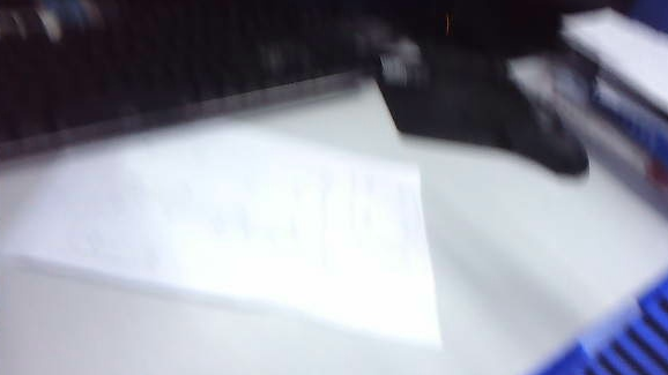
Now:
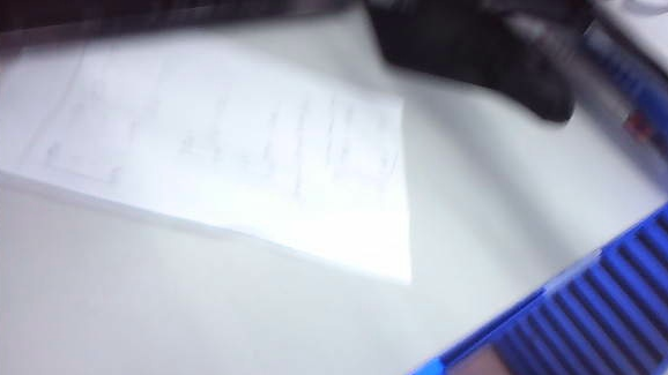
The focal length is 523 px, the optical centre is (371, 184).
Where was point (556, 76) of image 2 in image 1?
[568, 134]
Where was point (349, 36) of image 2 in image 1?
[368, 113]
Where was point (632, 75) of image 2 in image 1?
[645, 127]
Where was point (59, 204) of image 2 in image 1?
[101, 288]
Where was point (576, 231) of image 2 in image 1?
[606, 284]
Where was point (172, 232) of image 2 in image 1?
[206, 308]
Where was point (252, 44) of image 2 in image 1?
[274, 127]
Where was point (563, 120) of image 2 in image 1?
[581, 175]
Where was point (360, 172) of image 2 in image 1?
[382, 239]
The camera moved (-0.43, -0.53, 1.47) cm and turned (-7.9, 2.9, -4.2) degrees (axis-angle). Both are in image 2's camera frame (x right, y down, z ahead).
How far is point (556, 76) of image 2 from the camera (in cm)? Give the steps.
In image 1: (568, 134)
Lens distortion: small
With the camera's turn undone = (568, 134) rotated by (7.9, -2.9, 4.2) degrees = (548, 75)
Shift in x = 548 - 556 = -8 px, too small to triangulate
Estimated depth ≈ 66.4 cm
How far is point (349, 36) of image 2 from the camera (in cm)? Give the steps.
In image 1: (368, 113)
Lens distortion: small
With the camera's turn undone = (368, 113) rotated by (7.9, -2.9, 4.2) degrees = (349, 37)
Shift in y = 37 - 36 = 1 px, too small to triangulate
Estimated depth ≈ 56.9 cm
